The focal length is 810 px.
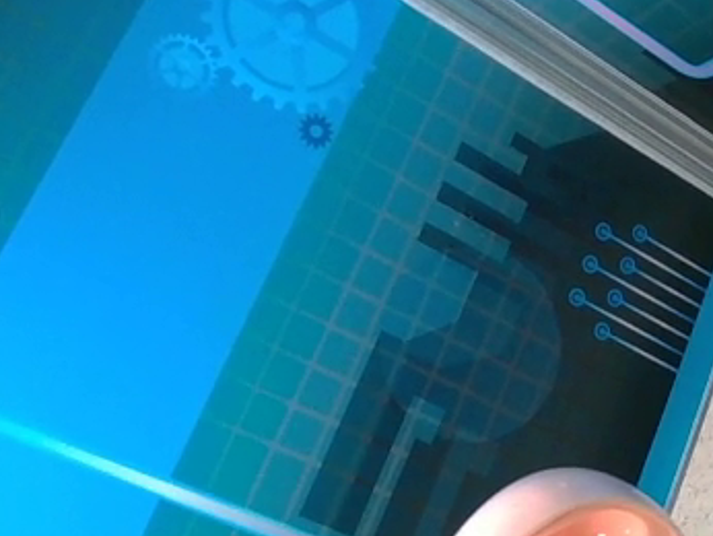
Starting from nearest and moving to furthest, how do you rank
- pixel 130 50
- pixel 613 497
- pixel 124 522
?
1. pixel 613 497
2. pixel 124 522
3. pixel 130 50

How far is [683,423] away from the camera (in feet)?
2.457

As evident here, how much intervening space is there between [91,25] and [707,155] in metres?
0.590

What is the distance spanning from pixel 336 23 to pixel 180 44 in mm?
139

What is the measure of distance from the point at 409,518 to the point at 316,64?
1.348 feet

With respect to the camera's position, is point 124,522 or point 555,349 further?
point 555,349

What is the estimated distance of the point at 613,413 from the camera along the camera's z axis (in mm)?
771

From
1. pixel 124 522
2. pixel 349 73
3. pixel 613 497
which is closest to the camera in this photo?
pixel 613 497

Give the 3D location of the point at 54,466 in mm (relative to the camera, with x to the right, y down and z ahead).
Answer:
(-231, 154, 643)

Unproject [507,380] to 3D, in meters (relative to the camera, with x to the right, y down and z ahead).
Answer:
(0.143, 0.106, 0.746)

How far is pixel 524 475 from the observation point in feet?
2.426

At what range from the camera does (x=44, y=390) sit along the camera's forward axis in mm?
648

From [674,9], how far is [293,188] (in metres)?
0.358

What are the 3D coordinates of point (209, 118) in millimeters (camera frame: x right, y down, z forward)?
(-122, -125, 703)

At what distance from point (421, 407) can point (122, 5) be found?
0.422 m

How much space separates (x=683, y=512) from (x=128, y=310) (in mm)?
502

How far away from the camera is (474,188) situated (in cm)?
76.0

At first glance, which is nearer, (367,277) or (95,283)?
(95,283)

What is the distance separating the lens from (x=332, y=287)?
0.714 m

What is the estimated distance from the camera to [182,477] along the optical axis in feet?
2.182

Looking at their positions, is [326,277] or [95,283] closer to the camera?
[95,283]

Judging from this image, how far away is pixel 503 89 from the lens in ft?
2.557

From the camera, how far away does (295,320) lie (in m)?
0.703
